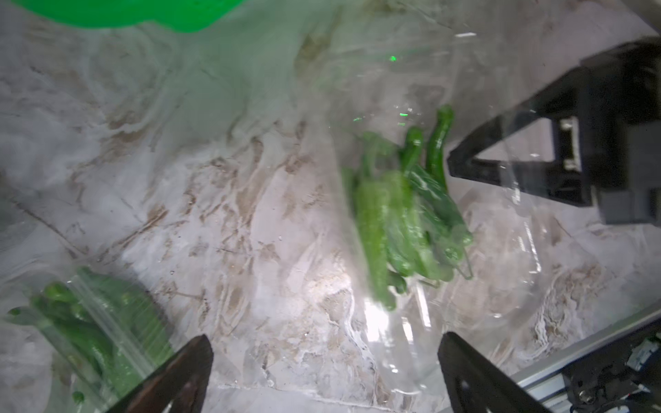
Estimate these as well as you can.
<question>How much should the claw move across and up or down to aim at the green basket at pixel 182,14?</question>
<answer>I'd say 4.2 inches to the left and 5.2 inches up.</answer>
<question>how far in front of the tool tip is the green basket, along the approach</question>
<answer>5.9 inches ahead.</answer>
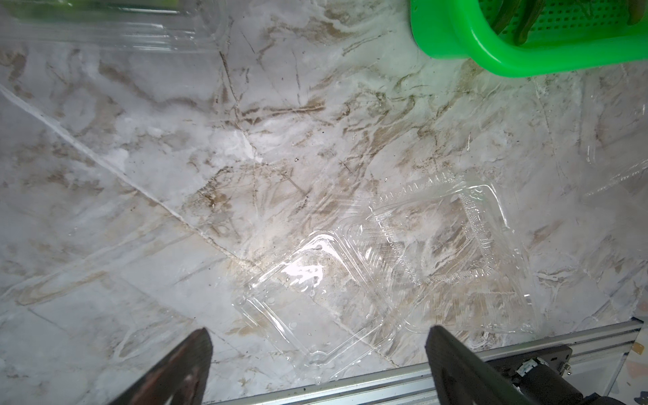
<question>How much should the claw move across and up or down to aim at the container at pixel 183,26?</question>
<answer>I'd say 4.3 inches to the left and 5.1 inches up.</answer>
<question>how far in front of the tool tip is the green basket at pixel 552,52, along the approach</question>
<answer>4.8 inches ahead.</answer>
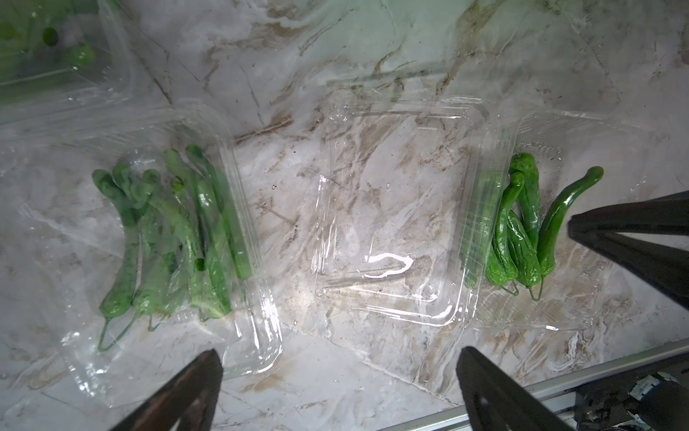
<question>how far in front of the tool tip is the container at pixel 63,237, along the approach</question>
<answer>4.3 inches ahead.</answer>
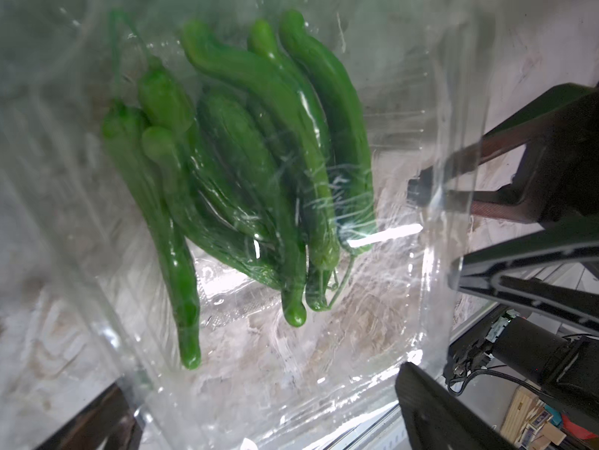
<question>how far in front of the tool tip is the container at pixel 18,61, along the approach</question>
<answer>1.5 inches ahead.</answer>
